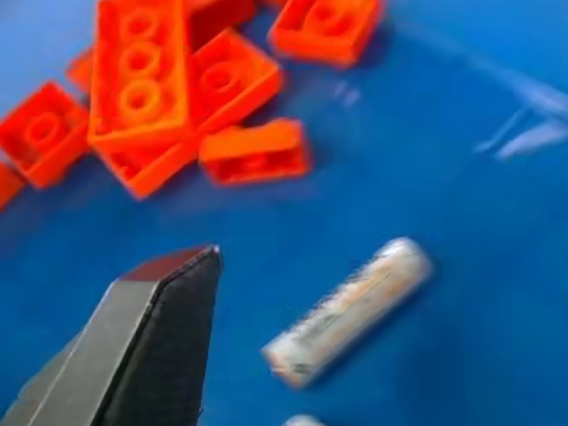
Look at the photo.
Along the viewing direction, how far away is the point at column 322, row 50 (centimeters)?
Around 19.4 cm.
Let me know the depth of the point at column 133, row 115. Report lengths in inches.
Around 7.0 in.
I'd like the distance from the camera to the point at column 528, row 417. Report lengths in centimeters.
Around 13.2 cm.
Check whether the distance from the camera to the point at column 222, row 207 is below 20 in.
Yes.
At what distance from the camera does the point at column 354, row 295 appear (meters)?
Around 0.150 m.
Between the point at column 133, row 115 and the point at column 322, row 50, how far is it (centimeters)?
Around 6.5 cm.
